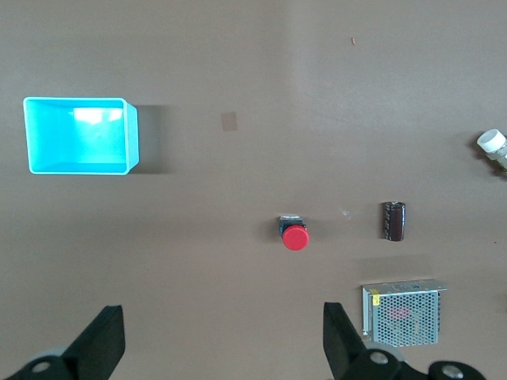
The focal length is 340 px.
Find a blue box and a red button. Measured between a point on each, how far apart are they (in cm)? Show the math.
Blue box: at (76, 135), depth: about 55.2 cm
Red button: at (295, 236), depth: about 51.5 cm
Difference in the image plane: about 38.8 cm
Depth difference = 55.2 - 51.5 = 3.7 cm
Total distance = sqrt(difference in the image plane^2 + depth difference^2) = sqrt(38.8^2 + 3.7^2) = 39.0 cm
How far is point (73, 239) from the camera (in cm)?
58.3
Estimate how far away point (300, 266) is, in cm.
59.3
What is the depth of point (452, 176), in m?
0.564
